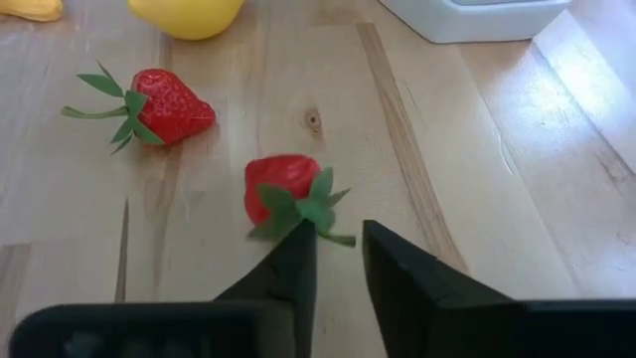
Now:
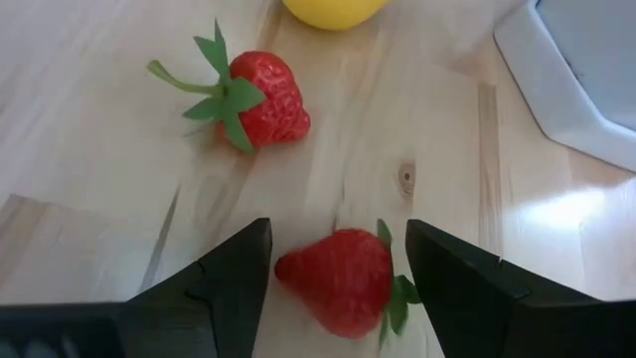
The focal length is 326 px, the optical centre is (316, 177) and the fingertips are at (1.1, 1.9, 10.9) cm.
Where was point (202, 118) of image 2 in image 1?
[123, 137]
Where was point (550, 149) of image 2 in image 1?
[441, 52]
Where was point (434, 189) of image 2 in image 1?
[340, 120]
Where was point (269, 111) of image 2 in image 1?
[162, 108]
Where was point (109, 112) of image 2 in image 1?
[57, 161]
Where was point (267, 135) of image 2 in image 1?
[173, 128]
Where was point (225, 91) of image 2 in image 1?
[127, 108]
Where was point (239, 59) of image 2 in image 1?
[133, 81]
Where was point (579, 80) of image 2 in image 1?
out of view
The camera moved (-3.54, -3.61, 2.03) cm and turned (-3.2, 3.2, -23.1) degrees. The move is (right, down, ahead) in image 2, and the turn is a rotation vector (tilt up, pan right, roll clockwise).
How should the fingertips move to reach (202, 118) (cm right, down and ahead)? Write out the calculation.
In image 1: (123, 137)
Lens distortion: small
Corrected for the turn = (123, 137) rotated by (3.2, -3.2, 23.1) degrees = (132, 37)
Disparity in y = 37 - 118 = -81 px
Pixels from centre = 37 - 177 = -140 px
Depth = (focal length * move down - pixels from centre * move ahead) / disparity = (326 * (-3.61) - (-140) * 2.03) / (-81) = (-1176.86 - (-284.2)) / (-81) = -892.66 / (-81) = 11.0 cm
Right of the camera = (x - centre x) * depth / focal length = (202 - 316) * 11.0 / 326 = -3.8 cm
Down from the camera = (y - centre y) * depth / focal length = (118 - 177) * 11.0 / 326 = -2.0 cm
From the fingertips = (right, down, depth) - fingertips = (-3.8, -2.0, 11.0) - (1.1, 1.9, 10.9) = (-4.9, -3.9, 0.1) cm
Between the fingers? no
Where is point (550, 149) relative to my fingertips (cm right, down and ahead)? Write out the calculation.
In image 1: (441, 52)
Lens distortion: small
Corrected for the turn = (441, 52) rotated by (3.2, -3.2, 23.1) degrees = (465, 90)
Disparity in x = 465 - 550 = -85 px
Pixels from centre = 465 - 316 = 149 px
Depth = (focal length * move right - pixels from centre * move ahead) / disparity = (326 * (-3.54) - 149 * 2.03) / (-85) = (-1154.04 - 302.47) / (-85) = -1456.51 / (-85) = 17.1 cm
Right of the camera = (x - centre x) * depth / focal length = (550 - 316) * 17.1 / 326 = 12.3 cm
Down from the camera = (y - centre y) * depth / focal length = (149 - 177) * 17.1 / 326 = -1.5 cm
From the fingertips = (right, down, depth) - fingertips = (12.3, -1.5, 17.1) - (1.1, 1.9, 10.9) = (11.2, -3.4, 6.2) cm
Between the fingers? no
